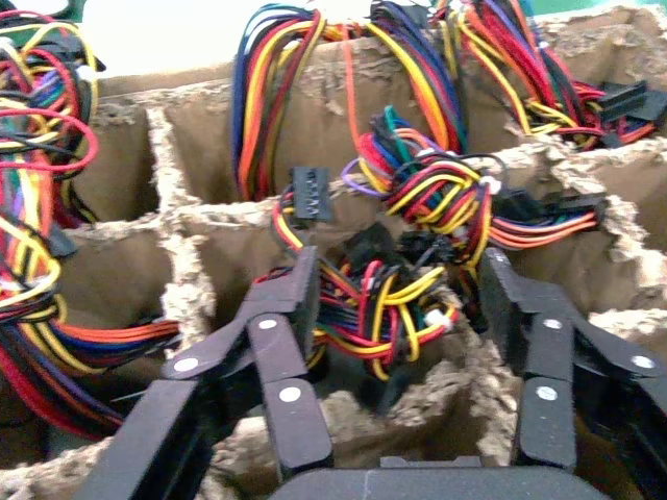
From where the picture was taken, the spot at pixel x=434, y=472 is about seven centimetres away.
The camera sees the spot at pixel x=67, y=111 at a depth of eighteen centimetres.
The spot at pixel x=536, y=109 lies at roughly twenty-four centimetres from the camera.
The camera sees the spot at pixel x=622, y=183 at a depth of twenty-two centimetres.
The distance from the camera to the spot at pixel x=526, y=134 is twenty-three centimetres.
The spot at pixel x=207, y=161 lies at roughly twenty-five centimetres from the camera.
